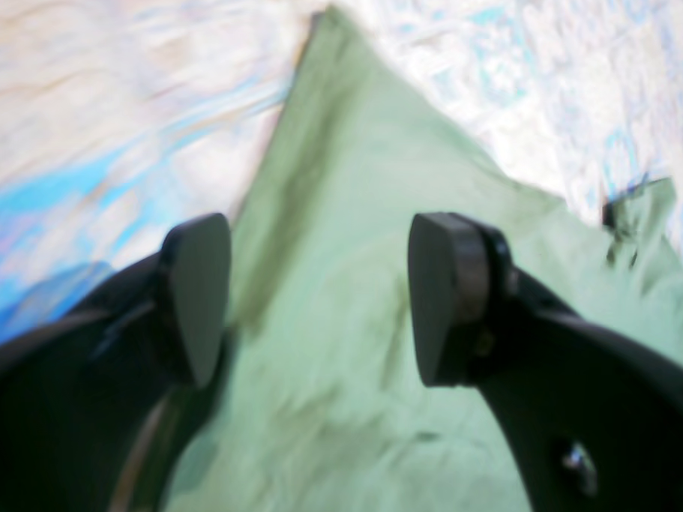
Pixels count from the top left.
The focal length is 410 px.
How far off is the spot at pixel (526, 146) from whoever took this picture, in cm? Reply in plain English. The z-distance from the camera to the spot at pixel (526, 146) is 38.3 centimetres.
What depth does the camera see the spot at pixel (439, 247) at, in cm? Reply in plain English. The depth of the spot at pixel (439, 247) is 9.1 centimetres.
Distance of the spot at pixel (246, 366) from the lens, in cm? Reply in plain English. The z-distance from the camera to the spot at pixel (246, 366) is 21.4 centimetres.
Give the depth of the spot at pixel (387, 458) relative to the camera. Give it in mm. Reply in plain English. The range from the camera to the spot at pixel (387, 458) is 265 millimetres.
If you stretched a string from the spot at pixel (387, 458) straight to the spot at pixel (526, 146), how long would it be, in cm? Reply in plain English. The spot at pixel (387, 458) and the spot at pixel (526, 146) are 29.9 centimetres apart.
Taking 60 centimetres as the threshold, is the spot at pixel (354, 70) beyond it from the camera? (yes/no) No.
